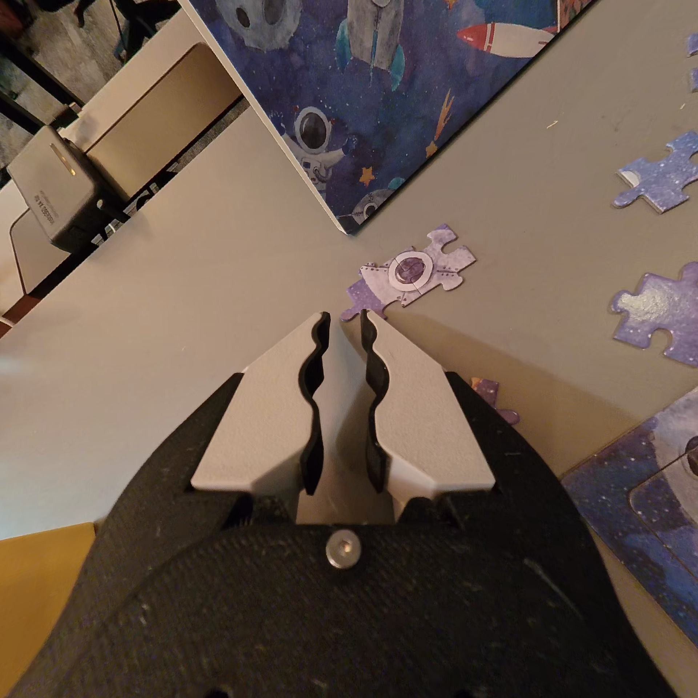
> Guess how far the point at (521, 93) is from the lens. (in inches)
6.2 inches
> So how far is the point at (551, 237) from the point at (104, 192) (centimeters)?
30.7 centimeters
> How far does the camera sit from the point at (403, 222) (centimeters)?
16.1 centimeters
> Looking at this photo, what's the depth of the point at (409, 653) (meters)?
0.040 meters
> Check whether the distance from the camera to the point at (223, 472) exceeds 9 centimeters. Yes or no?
no
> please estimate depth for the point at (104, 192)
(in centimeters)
22.8 centimeters
